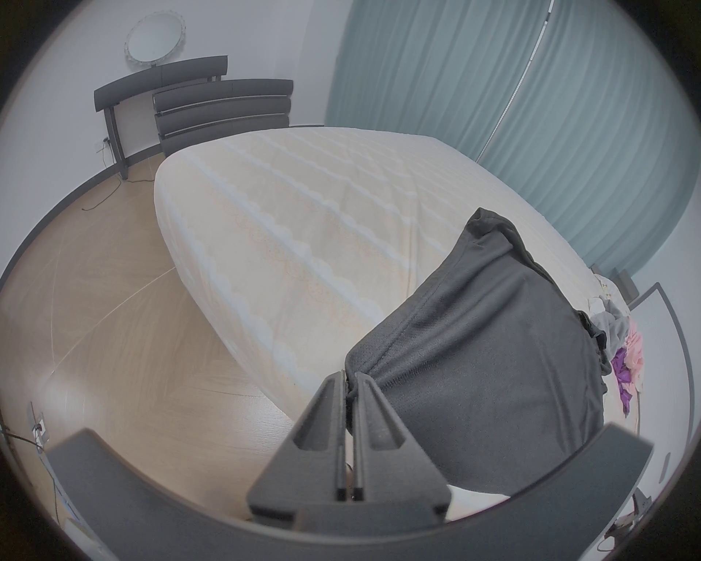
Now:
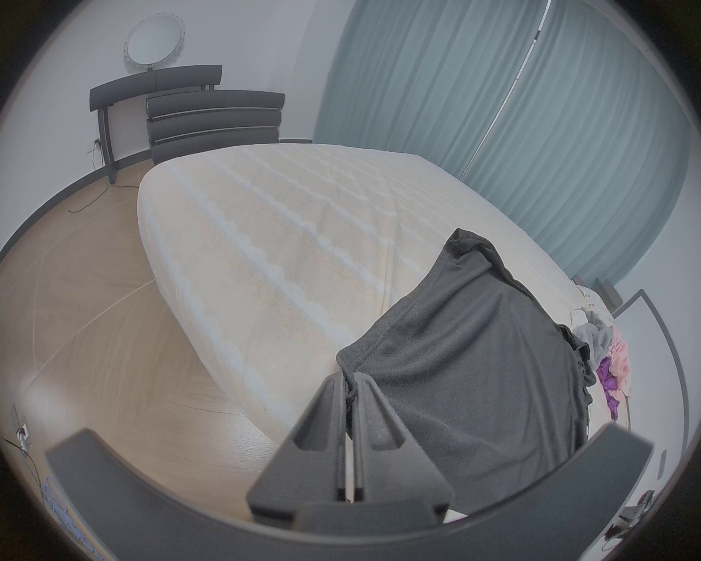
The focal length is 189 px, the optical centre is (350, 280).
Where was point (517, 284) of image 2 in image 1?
[538, 267]
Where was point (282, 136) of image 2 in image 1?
[292, 123]
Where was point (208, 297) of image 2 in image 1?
[235, 275]
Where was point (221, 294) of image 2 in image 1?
[248, 271]
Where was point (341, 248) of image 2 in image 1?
[365, 226]
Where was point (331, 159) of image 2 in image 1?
[347, 141]
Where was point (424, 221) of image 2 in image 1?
[444, 202]
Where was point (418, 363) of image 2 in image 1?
[446, 337]
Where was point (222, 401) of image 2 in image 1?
[243, 384]
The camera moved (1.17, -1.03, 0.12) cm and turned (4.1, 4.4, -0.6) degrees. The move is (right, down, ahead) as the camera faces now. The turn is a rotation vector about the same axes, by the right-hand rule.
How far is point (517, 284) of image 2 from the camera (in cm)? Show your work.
In image 1: (538, 267)
Lens distortion: too large to triangulate
Depth ~ 29.3 cm
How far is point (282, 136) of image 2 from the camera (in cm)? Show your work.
In image 1: (292, 123)
Lens distortion: too large to triangulate
Depth ~ 163.4 cm
